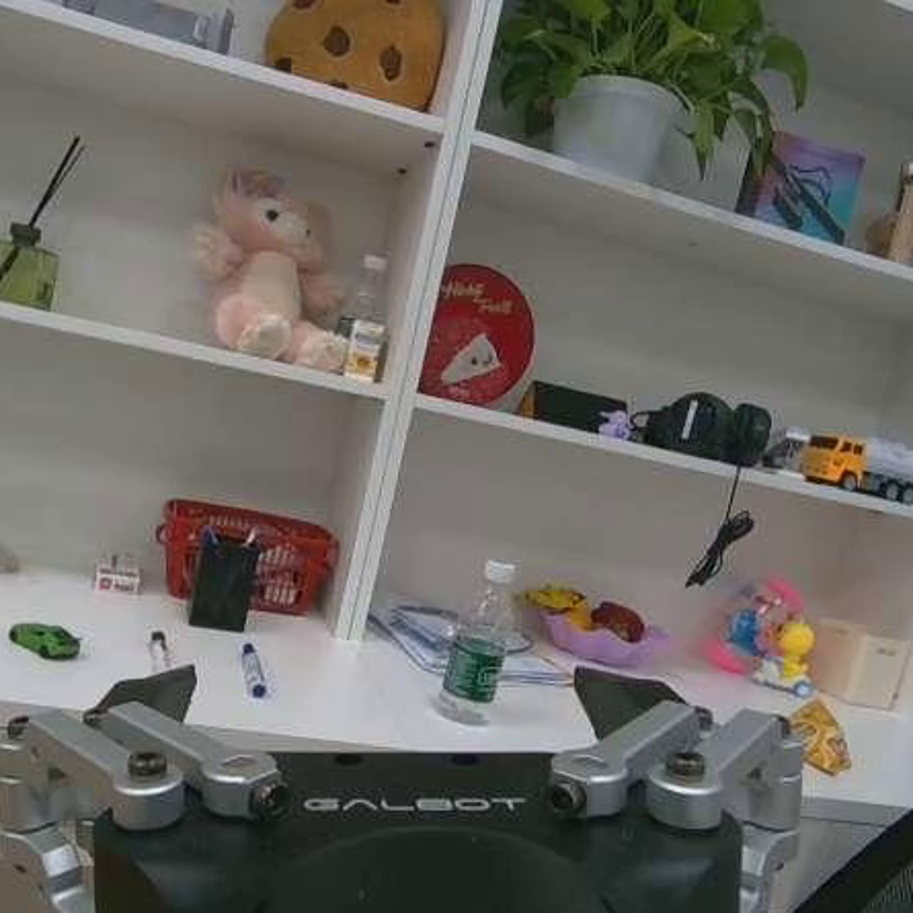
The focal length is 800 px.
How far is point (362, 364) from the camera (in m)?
1.012
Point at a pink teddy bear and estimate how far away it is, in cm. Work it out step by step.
Position in the image: (263, 247)
Endpoints: (218, 285), (327, 261)
Span in pixels = √((327 − 218)² + (285 − 261)²) = 112 px
Physical span ≈ 15.5 cm
Depth = focal length × physical span ÷ span in pixels = 800 × 15.5 ÷ 112 = 110.7 cm
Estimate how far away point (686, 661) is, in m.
1.322
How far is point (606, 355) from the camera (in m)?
1.269
